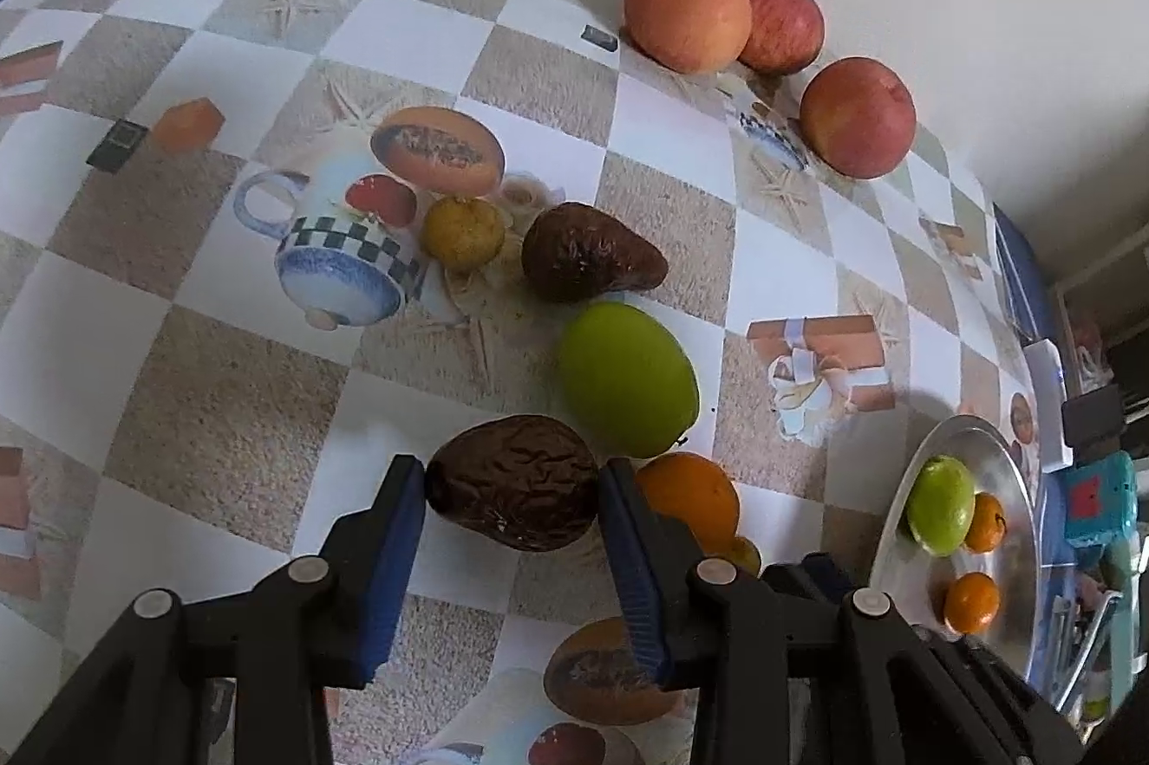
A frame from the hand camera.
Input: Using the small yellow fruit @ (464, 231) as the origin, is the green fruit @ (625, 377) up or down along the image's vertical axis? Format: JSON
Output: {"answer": "down"}
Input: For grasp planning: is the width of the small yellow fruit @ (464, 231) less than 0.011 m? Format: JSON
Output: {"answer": false}
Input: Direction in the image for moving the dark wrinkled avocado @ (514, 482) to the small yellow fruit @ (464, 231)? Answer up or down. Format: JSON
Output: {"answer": "up"}
